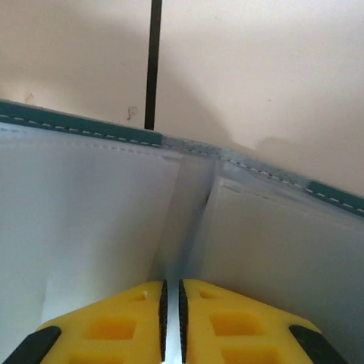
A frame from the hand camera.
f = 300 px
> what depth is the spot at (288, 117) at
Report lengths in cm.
7.9
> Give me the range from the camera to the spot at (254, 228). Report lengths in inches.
3.2
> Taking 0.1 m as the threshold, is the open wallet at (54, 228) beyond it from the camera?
no
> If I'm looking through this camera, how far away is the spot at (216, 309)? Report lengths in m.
0.071
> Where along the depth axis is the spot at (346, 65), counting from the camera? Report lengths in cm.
7.2
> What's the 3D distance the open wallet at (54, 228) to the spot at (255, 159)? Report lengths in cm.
5.5
